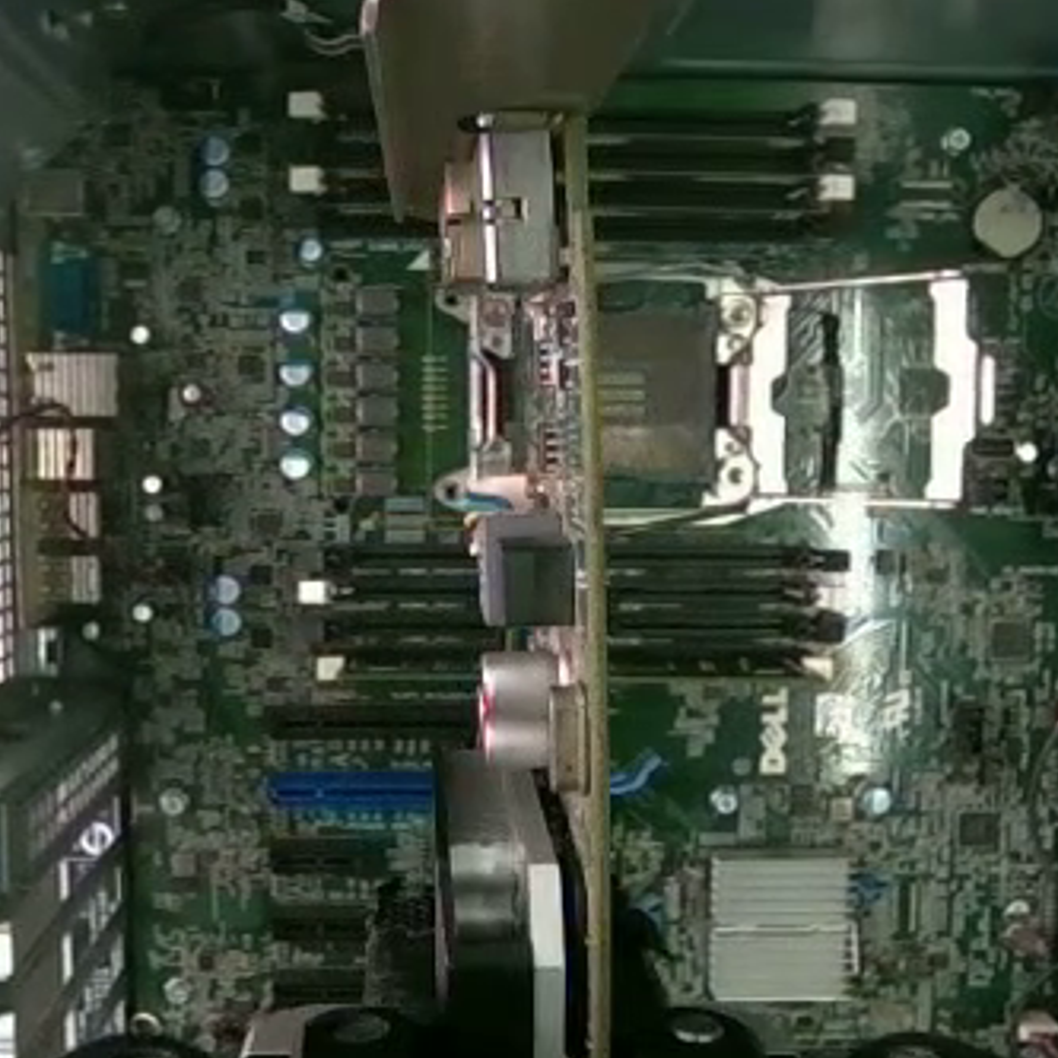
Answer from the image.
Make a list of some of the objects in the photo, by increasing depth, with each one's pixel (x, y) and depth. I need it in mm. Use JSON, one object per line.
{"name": "black memory slot", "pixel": [357, 173], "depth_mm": 351}
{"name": "black memory slot", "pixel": [795, 131], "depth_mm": 353}
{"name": "black memory slot", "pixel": [366, 611], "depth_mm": 364}
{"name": "black memory slot", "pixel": [630, 614], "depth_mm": 366}
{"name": "black memory slot", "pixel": [630, 665], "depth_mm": 367}

